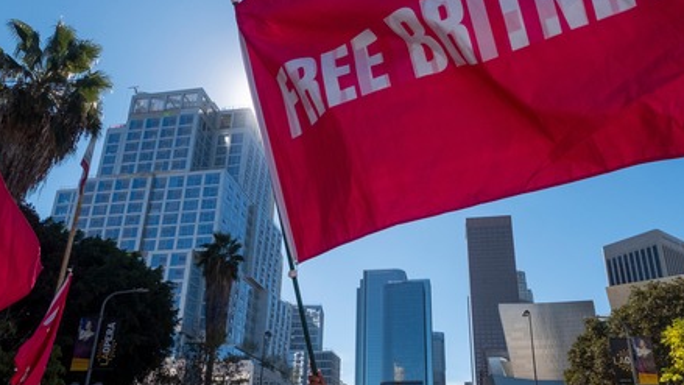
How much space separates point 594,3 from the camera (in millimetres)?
3646

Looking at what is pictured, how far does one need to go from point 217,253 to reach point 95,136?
22.4m

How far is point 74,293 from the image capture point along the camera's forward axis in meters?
33.6

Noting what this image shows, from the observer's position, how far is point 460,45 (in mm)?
3972

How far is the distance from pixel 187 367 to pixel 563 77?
46.9 metres

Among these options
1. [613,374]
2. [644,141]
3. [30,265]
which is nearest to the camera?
[644,141]

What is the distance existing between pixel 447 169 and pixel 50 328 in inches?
262

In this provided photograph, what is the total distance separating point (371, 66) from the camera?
4149 millimetres

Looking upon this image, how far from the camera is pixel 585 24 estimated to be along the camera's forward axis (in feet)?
12.0

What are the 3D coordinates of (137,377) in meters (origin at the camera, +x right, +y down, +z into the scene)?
(-11.57, 10.55, 36.47)

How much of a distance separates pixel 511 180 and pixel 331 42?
1.48 metres

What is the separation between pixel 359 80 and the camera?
4138mm

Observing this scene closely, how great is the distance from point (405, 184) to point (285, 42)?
126 cm

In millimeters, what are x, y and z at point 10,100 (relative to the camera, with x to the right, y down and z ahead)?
(-11325, -3133, 22366)

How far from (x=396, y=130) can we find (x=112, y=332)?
28363 millimetres

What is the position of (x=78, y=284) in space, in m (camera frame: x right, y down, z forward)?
(-13.69, 4.80, 33.68)

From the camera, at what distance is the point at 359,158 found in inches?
159

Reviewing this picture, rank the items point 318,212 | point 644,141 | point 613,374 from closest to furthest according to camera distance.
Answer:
point 644,141
point 318,212
point 613,374

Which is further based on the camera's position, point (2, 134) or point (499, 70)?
point (2, 134)

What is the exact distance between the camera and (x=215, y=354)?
44827mm

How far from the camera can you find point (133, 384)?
35.9 meters

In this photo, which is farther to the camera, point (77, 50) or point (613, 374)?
point (613, 374)

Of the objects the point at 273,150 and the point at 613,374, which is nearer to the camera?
the point at 273,150
